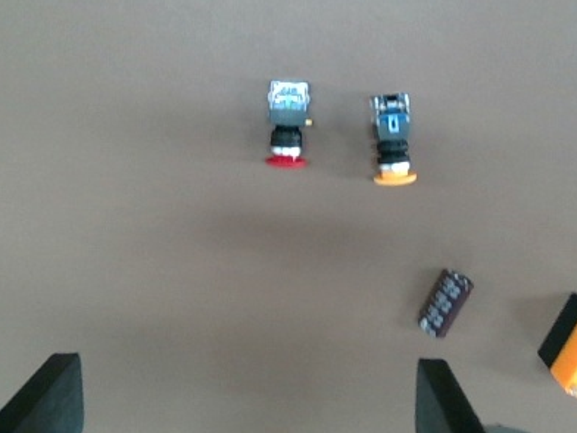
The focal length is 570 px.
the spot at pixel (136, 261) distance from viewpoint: 57.0 cm
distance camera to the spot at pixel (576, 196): 54.5 cm
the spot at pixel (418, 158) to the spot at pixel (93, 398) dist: 41.8 cm
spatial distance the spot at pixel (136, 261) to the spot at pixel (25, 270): 11.2 cm
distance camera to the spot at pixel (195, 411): 62.2 cm
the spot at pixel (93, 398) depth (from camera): 61.8 cm
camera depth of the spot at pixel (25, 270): 57.4 cm
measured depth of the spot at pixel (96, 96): 52.0 cm
